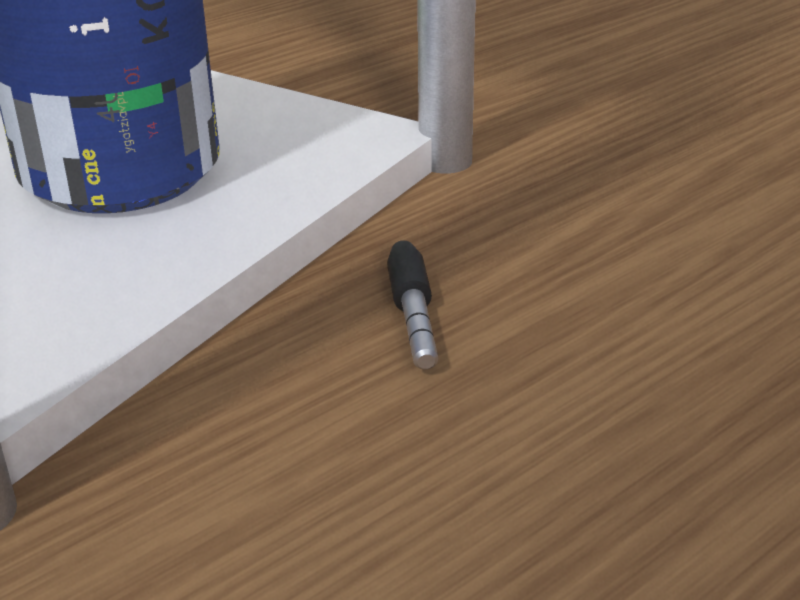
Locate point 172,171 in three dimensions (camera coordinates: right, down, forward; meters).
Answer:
(-0.067, -0.038, 0.330)

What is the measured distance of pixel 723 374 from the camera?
284 millimetres

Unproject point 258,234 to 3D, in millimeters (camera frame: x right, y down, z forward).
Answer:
(-41, -19, 323)

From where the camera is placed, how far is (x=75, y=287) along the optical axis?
0.301 m

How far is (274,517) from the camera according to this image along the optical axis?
0.244m

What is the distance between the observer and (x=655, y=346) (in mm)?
295

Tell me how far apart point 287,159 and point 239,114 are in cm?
4.1

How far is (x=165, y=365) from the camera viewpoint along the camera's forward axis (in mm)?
289

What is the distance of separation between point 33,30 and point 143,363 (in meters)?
0.095

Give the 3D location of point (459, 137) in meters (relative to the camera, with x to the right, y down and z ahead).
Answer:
(0.020, -0.054, 0.375)

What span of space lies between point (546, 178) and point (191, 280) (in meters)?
0.133

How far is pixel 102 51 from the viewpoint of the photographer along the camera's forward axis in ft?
0.994

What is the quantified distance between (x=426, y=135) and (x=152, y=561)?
0.189 meters

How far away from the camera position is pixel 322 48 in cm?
48.2

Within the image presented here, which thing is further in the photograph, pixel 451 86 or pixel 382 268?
pixel 451 86

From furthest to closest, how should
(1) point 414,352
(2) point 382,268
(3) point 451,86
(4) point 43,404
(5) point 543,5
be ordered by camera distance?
(5) point 543,5 > (3) point 451,86 > (2) point 382,268 > (1) point 414,352 > (4) point 43,404

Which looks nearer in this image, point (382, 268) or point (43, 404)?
point (43, 404)

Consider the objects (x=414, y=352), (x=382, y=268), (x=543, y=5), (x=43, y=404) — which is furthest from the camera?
(x=543, y=5)

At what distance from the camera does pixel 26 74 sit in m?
0.308

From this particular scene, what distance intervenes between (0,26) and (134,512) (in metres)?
0.142

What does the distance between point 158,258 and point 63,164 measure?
0.132ft

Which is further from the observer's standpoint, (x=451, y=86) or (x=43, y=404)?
(x=451, y=86)

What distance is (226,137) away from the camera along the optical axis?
0.379m
